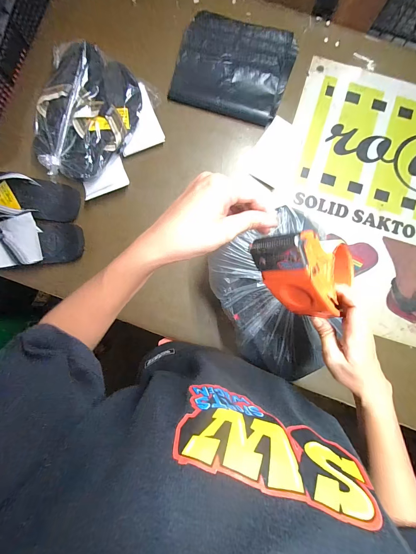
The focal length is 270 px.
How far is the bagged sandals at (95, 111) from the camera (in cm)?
60.8
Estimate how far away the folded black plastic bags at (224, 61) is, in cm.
63.4
